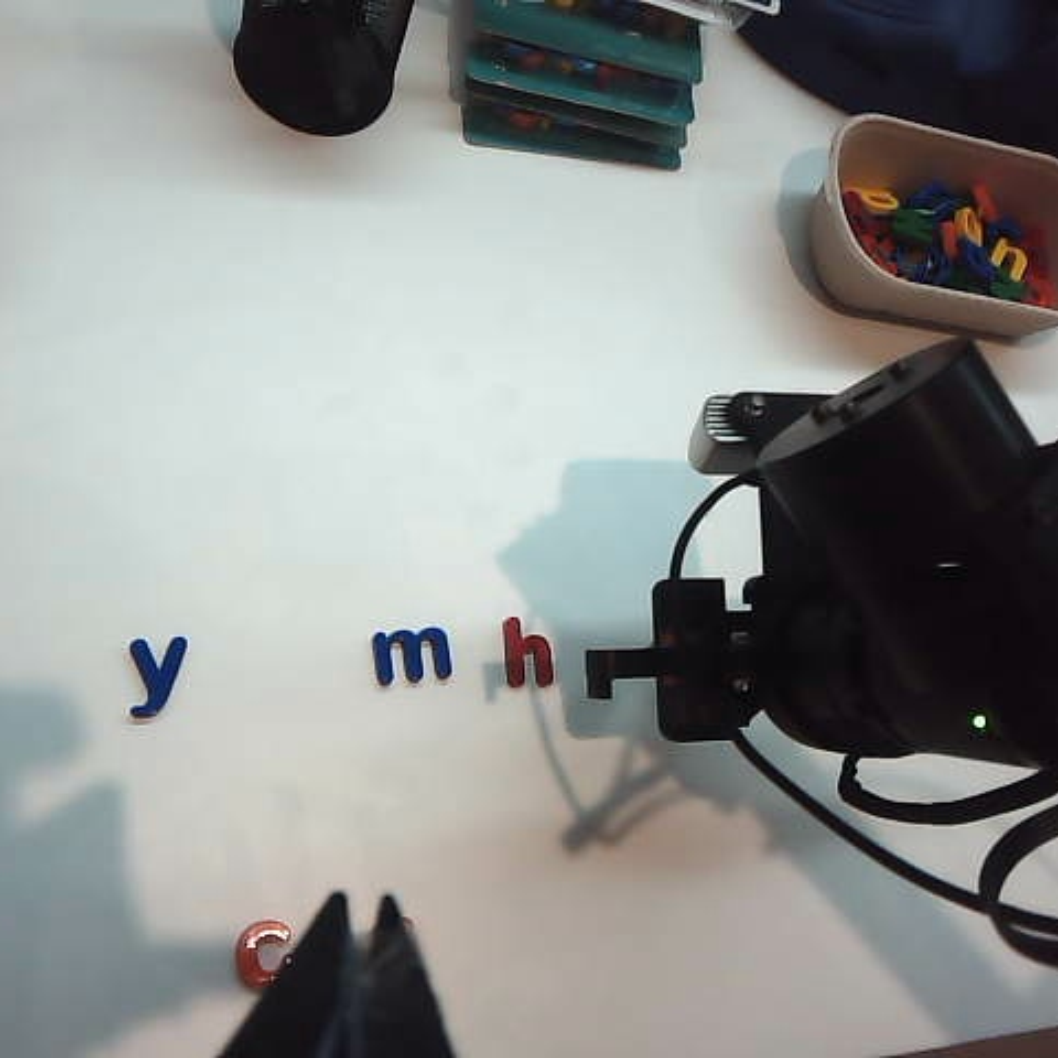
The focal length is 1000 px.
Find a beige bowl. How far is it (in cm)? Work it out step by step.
Position in the image: (876, 153)
Opposite edges: (947, 326), (992, 142)
Size in pixels = sqrt((992 - 947)^2 + (326 - 142)^2) = 189 px
Physical size: about 11.5 cm
Depth = focal length * physical size / size in pixels = 1000 * 11.5 / 189 = 60.8 cm
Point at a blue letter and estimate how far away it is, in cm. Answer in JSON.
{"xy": [157, 677], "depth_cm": 41.1}
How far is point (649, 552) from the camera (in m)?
0.49
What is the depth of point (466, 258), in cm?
52.3
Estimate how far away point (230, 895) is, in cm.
39.5
